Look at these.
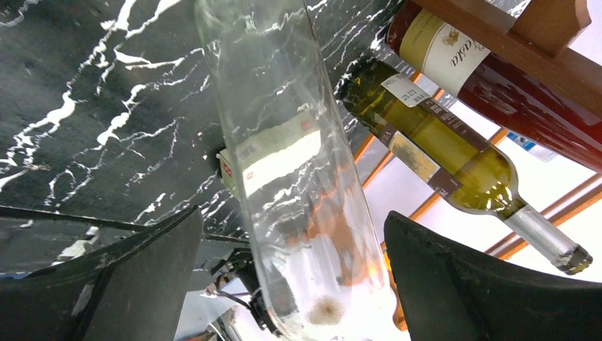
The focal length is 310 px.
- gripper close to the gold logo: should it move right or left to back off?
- Left
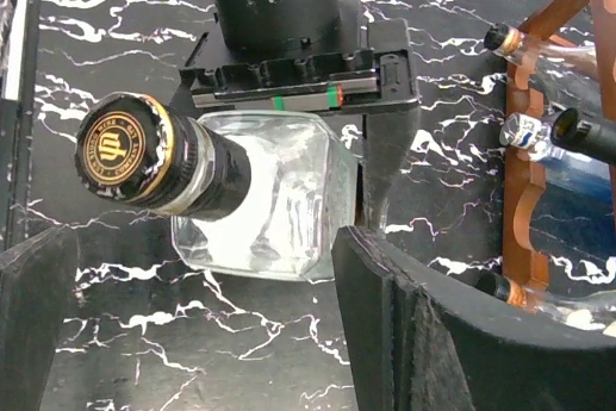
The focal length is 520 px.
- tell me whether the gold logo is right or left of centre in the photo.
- Left
